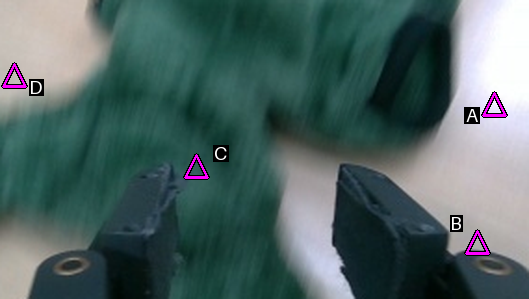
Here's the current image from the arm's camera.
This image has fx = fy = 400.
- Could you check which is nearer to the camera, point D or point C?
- Point C.
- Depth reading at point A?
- 179mm.
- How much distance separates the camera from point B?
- 146mm.
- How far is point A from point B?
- 64mm.
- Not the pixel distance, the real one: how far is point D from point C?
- 132mm.
